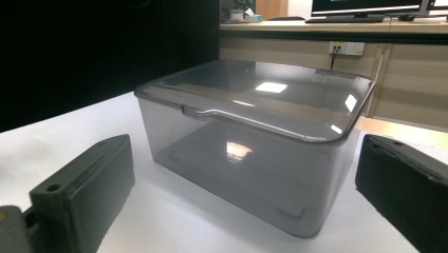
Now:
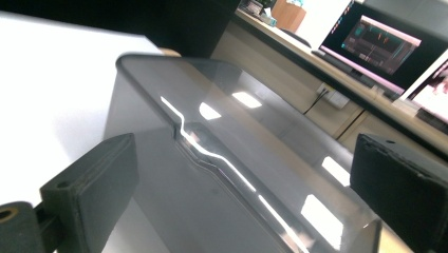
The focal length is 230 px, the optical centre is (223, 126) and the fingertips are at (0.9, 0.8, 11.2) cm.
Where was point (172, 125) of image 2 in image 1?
[180, 107]
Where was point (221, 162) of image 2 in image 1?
[215, 112]
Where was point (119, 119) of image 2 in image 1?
[159, 136]
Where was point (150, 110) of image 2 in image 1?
[166, 107]
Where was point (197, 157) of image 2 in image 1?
[198, 114]
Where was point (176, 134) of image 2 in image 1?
[184, 110]
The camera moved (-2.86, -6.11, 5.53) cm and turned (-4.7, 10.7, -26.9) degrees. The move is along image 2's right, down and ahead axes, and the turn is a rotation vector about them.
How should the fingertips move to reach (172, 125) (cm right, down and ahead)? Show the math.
Match in image 1: (180, 107)
Lens distortion: small
Without the rotation = (180, 107) rotated by (4.7, -10.7, 26.9) degrees = (153, 58)
Parallax in y = 58 − 125 = -67 px
Pixels from centre = 58 − 126 = -68 px
Depth = (focal length × move down − pixels from centre × move ahead) / parallax = (230 × (-6.11) − (-68) × 5.53) / (-67) = (-1405.3 − (-376.04)) / (-67) = -1029.26 / (-67) = 15.4 cm
Right of the camera = (x − centre x) × depth / focal length = (172 − 223) × 15.4 / 230 = -3.4 cm
Down from the camera = (y − centre y) × depth / focal length = (125 − 126) × 15.4 / 230 = -0.1 cm
Offset = (right, down, depth) − fingertips = (-3.4, -0.1, 15.4) − (0.9, 0.8, 11.2) = (-4.3, -0.9, 4.2) cm
Would the fingertips close on that exact spot? no
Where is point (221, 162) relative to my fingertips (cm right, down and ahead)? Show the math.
Match in image 1: (215, 112)
Lens distortion: small
Without the rotation = (215, 112) rotated by (4.7, -10.7, 26.9) degrees = (184, 81)
Parallax in y = 81 − 162 = -81 px
Pixels from centre = 81 − 126 = -45 px
Depth = (focal length × move down − pixels from centre × move ahead) / parallax = (230 × (-6.11) − (-45) × 5.53) / (-81) = (-1405.3 − (-248.85)) / (-81) = -1156.45 / (-81) = 14.3 cm
Right of the camera = (x − centre x) × depth / focal length = (221 − 223) × 14.3 / 230 = -0.1 cm
Down from the camera = (y − centre y) × depth / focal length = (162 − 126) × 14.3 / 230 = 2.2 cm
Offset = (right, down, depth) − fingertips = (-0.1, 2.2, 14.3) − (0.9, 0.8, 11.2) = (-1.0, 1.4, 3.1) cm
Would the fingertips close on that exact spot? no
